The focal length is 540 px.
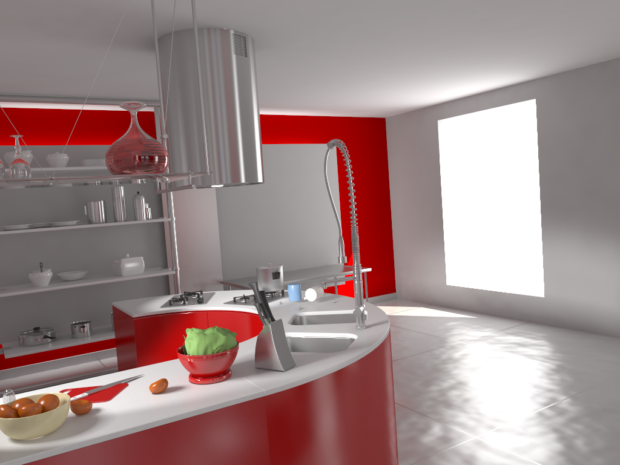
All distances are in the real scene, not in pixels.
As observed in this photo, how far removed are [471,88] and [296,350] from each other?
4290 mm

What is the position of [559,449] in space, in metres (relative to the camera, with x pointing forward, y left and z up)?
(3.05, -1.42, -1.23)

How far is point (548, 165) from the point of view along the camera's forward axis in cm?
555

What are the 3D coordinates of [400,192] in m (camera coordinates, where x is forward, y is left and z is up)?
(7.51, -1.27, 0.56)

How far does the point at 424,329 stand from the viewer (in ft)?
19.4

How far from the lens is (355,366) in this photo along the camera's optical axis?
6.99ft

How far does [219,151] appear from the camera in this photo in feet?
10.9

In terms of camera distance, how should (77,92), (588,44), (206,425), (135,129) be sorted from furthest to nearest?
(77,92) → (588,44) → (135,129) → (206,425)

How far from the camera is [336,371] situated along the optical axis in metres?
2.04

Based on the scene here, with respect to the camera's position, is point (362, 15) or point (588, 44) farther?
point (588, 44)

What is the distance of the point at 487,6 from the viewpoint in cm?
324

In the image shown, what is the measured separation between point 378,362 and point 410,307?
16.1 ft

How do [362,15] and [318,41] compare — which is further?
[318,41]

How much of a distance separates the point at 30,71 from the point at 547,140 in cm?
478

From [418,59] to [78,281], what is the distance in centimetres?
355

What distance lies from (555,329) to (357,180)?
314 centimetres

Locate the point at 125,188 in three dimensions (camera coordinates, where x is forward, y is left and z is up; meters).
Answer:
(5.46, 1.88, 0.45)

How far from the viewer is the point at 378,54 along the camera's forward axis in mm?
4179

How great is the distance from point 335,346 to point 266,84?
3116 millimetres

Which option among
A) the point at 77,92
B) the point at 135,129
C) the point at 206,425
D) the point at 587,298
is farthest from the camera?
the point at 587,298

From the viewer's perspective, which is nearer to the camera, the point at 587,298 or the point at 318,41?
the point at 318,41

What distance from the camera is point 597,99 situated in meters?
5.06

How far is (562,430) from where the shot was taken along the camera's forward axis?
10.8 ft
